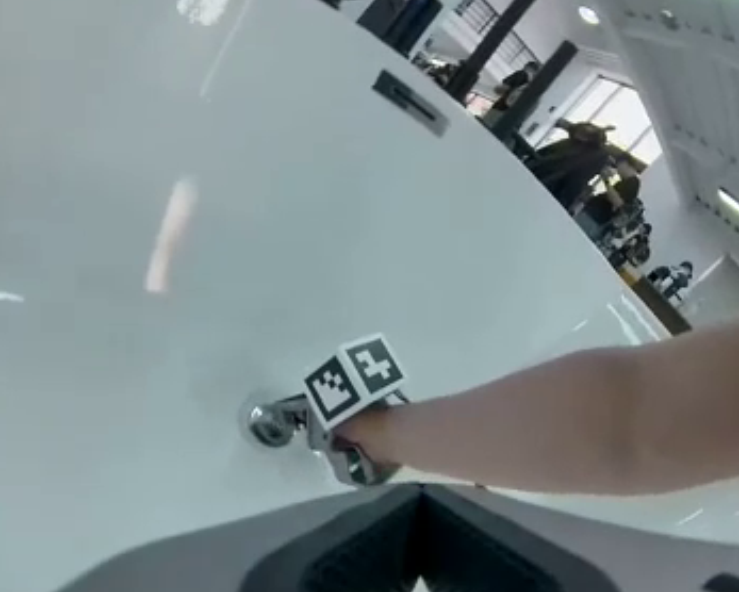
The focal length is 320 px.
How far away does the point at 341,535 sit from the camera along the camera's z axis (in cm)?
6.8

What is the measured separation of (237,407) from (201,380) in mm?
69

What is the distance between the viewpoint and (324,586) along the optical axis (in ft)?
0.187

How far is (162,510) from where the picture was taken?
1.192ft

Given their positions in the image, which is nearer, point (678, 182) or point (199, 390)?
point (199, 390)

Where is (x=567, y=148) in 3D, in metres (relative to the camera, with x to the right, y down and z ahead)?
(0.911, -0.733, 1.284)

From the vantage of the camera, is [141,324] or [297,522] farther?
[141,324]

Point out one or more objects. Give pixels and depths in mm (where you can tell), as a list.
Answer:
- stopper (267, 420): 481 mm
- overflow plate (409, 99)

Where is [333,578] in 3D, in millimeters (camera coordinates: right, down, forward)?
(-11, 66, 60)

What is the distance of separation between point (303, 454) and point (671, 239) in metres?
5.188

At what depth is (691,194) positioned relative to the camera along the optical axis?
10.113ft

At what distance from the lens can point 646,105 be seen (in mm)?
2407

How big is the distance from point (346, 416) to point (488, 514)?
0.909 feet

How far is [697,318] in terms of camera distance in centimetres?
281.2

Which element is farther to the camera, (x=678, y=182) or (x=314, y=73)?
(x=678, y=182)

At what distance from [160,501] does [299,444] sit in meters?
0.226

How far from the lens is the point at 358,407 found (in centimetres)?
32.9

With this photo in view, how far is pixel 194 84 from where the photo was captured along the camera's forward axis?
1.045ft
